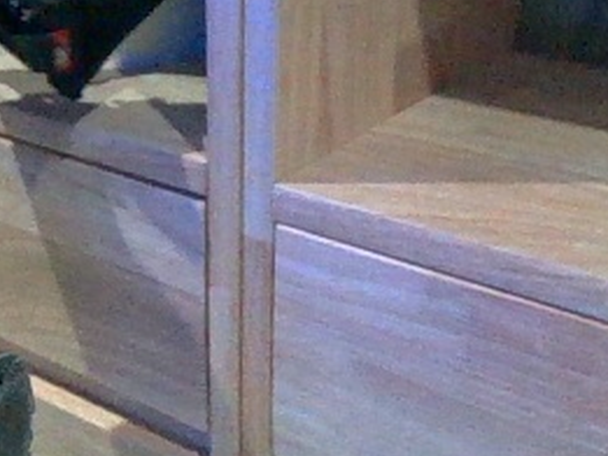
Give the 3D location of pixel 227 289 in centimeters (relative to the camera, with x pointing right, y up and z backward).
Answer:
(-3.8, -3.0, -46.0)

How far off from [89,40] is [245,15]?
0.109 m

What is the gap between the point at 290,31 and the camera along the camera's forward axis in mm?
402

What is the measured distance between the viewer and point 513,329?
38.5 centimetres

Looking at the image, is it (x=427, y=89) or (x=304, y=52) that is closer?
(x=304, y=52)

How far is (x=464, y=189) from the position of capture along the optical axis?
0.428 meters

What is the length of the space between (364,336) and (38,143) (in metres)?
0.212

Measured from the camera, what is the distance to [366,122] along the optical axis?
0.487 m

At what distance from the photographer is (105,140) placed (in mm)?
477

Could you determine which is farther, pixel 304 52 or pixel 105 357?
pixel 105 357

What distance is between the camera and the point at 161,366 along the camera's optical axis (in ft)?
1.701

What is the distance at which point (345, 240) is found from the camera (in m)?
0.414

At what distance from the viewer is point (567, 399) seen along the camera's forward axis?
38.4 centimetres

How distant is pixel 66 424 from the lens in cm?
59.1

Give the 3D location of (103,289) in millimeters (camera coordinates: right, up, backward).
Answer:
(-111, -34, -520)

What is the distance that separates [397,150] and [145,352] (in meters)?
0.181

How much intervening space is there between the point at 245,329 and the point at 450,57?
0.718 feet

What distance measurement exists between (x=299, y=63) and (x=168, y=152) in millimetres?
84

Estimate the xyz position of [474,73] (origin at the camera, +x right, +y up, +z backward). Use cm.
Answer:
(11.1, 10.1, -59.7)

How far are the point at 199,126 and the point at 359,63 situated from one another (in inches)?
3.53
